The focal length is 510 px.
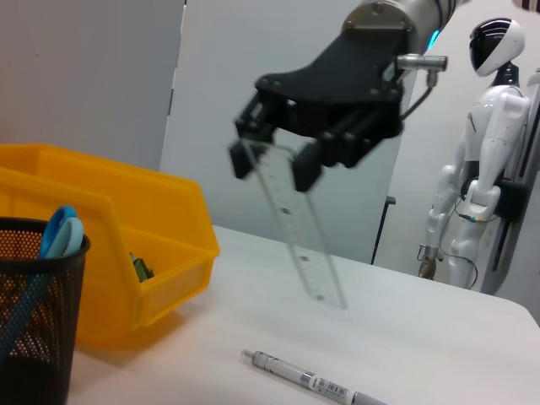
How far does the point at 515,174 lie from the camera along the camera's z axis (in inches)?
75.52

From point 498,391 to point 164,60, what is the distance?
644mm

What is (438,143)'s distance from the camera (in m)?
2.552

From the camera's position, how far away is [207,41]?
2.766 ft

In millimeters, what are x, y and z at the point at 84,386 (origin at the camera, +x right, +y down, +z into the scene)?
(-120, 122, 347)

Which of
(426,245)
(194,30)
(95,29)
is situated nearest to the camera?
(95,29)

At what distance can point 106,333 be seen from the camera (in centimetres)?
38.5

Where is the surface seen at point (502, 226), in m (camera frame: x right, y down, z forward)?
(0.878, 0.082, 1.915)

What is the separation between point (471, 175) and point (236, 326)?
1.713 m

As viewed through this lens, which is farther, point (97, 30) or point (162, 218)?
point (97, 30)

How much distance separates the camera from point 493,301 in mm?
712

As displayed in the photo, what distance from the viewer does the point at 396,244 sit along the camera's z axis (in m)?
2.664

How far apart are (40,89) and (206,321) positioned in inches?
12.18

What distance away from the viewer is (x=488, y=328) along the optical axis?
60.6cm

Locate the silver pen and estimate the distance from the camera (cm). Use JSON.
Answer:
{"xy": [308, 385], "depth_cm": 38.9}

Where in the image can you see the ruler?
(299, 228)

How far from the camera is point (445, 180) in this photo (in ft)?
7.321

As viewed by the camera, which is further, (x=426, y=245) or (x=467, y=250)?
(x=426, y=245)

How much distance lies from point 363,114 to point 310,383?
20.3 centimetres
